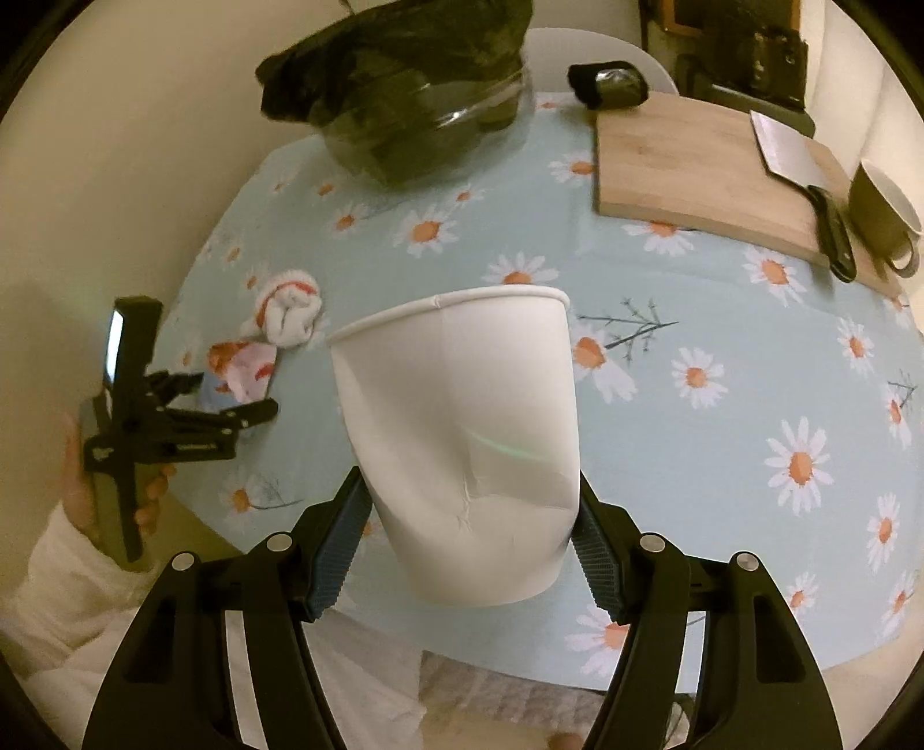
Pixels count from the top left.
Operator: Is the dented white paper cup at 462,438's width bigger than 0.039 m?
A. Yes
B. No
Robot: A
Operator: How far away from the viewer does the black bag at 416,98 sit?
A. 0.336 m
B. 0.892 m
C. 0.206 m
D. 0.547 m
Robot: C
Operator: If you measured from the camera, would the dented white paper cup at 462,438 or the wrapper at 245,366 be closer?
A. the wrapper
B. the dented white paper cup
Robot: B
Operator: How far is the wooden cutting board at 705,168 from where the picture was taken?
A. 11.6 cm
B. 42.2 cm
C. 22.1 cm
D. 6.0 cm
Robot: C
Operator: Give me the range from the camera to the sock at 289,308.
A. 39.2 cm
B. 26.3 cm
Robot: B
